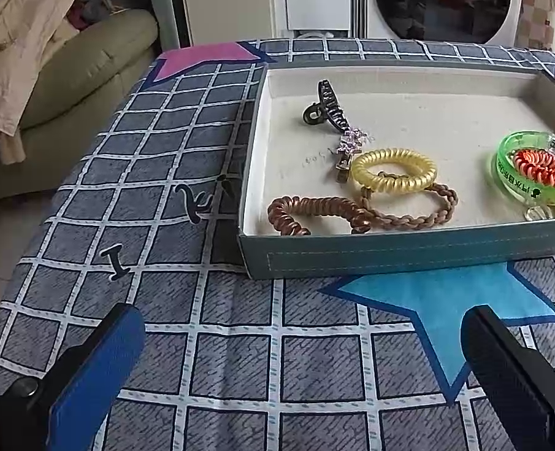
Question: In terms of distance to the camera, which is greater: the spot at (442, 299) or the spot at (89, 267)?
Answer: spot at (89, 267)

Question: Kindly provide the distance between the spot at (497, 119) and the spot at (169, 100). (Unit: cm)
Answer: 33.1

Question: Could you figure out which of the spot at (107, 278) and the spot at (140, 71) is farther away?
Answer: spot at (140, 71)

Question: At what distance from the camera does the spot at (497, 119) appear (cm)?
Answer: 29.5

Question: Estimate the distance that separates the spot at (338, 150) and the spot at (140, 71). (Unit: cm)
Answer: 87.7

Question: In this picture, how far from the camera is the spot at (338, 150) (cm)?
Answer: 26.9

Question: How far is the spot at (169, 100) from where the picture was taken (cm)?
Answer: 37.9

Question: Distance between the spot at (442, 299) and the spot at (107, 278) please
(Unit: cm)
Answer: 19.8

